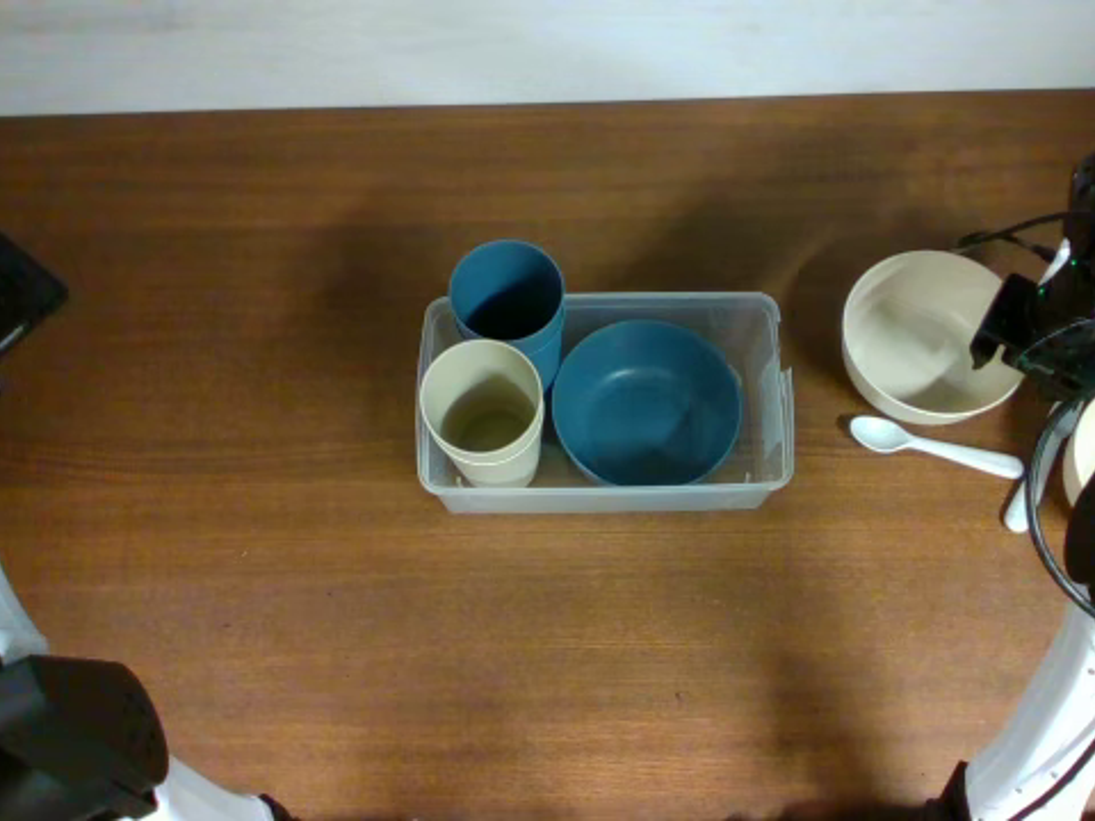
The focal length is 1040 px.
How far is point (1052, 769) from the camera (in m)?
0.634
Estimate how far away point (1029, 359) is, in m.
0.845
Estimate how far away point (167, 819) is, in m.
0.533
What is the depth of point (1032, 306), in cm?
83.1
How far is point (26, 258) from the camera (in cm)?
67.0
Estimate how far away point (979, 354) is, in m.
0.874
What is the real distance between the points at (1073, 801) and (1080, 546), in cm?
17.9
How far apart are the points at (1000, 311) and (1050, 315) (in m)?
0.057
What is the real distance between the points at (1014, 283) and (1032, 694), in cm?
36.5
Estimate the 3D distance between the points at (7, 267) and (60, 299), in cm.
3.6
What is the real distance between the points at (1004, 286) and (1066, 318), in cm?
8.5
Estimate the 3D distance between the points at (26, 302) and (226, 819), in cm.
34.1
